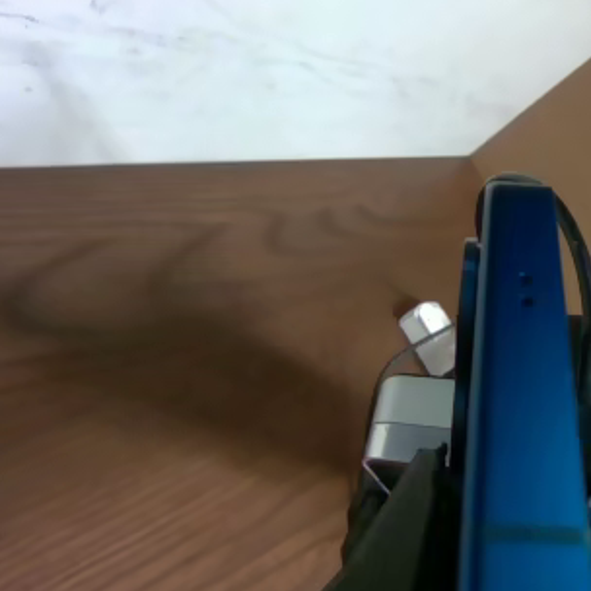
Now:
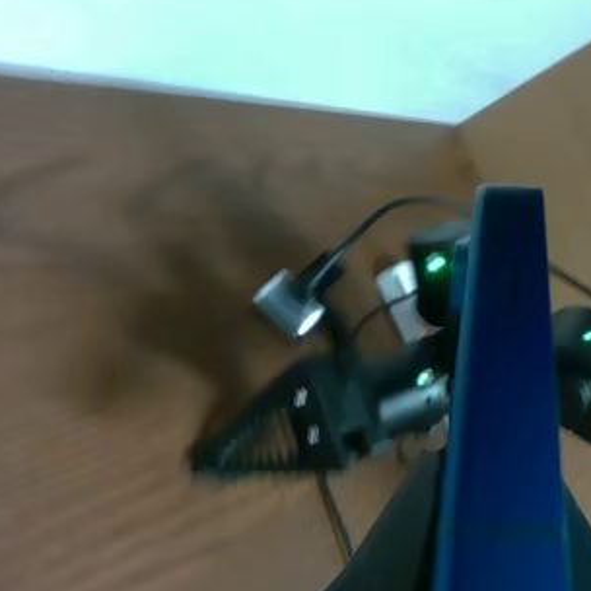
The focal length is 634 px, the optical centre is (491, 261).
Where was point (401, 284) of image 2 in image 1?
[424, 324]
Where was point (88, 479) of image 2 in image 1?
[127, 558]
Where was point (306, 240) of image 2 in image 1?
[326, 291]
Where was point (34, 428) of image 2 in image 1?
[70, 514]
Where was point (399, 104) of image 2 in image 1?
[406, 143]
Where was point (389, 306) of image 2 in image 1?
[415, 346]
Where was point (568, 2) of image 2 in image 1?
[560, 25]
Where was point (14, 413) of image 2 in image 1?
[50, 500]
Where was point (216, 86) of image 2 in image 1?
[223, 153]
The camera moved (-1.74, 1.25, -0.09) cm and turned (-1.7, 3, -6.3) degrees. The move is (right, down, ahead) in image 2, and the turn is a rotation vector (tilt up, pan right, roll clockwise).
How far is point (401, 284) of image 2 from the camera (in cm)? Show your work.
Same point in image 1: (424, 324)
Lens distortion: small
Without the rotation = (424, 324) rotated by (1.7, -3, 6.3) degrees = (385, 296)
Parallax in x = 385 − 401 = -16 px
Pixels from centre = 385 − 491 = -106 px
Depth = (focal length × move right − pixels from centre × move ahead) / parallax = (634 × (-1.74) − (-106) × (-0.09)) / (-16) = (-1103.16 − 9.54) / (-16) = -1112.7 / (-16) = 69.5 cm
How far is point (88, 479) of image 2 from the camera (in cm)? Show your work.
Same point in image 1: (127, 558)
Lens distortion: small
Without the rotation = (127, 558) rotated by (1.7, -3, 6.3) degrees = (56, 501)
Parallax in x = 56 − 88 = -32 px
Pixels from centre = 56 − 491 = -435 px
Depth = (focal length × move right − pixels from centre × move ahead) / parallax = (634 × (-1.74) − (-435) × (-0.09)) / (-32) = (-1103.16 − 39.15) / (-32) = -1142.31 / (-32) = 35.7 cm
